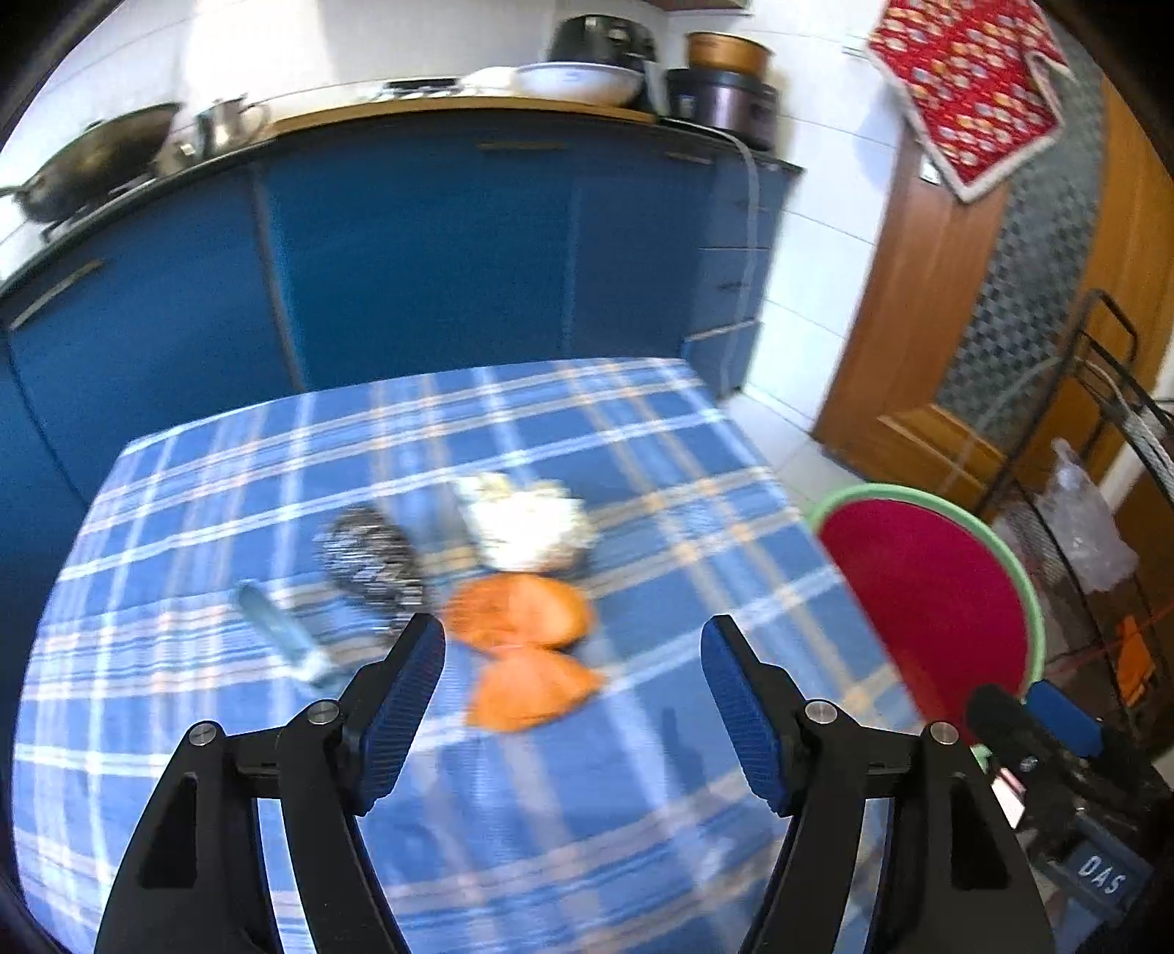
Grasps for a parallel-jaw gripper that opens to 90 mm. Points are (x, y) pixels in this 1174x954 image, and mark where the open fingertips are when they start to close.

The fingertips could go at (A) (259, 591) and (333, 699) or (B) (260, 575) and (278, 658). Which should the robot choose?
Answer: A

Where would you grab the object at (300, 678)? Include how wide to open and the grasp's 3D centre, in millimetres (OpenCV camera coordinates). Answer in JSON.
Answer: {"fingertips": [[231, 665], [302, 574]], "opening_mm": 64, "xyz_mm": [-156, 59, 184]}

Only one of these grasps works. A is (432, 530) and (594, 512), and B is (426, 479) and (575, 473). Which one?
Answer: A

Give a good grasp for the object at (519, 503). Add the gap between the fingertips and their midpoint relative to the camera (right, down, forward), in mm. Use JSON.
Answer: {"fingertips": [[441, 534], [610, 533]], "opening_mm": 83, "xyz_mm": [-25, 16, 219]}

